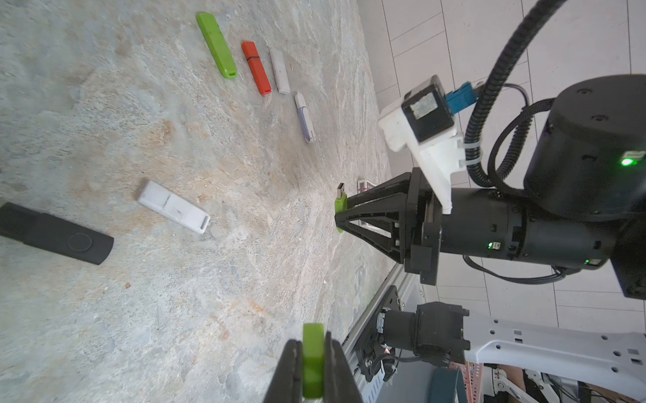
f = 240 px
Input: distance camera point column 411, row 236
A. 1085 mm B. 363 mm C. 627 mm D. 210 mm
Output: D.
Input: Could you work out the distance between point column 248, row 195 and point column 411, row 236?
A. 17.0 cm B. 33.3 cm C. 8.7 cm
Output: A.
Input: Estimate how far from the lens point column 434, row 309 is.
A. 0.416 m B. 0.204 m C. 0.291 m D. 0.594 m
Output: A.
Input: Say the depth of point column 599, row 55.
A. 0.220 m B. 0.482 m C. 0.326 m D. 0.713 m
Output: B.
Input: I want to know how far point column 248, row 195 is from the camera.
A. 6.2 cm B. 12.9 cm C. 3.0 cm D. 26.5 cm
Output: D.
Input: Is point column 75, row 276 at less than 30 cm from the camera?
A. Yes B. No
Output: A.
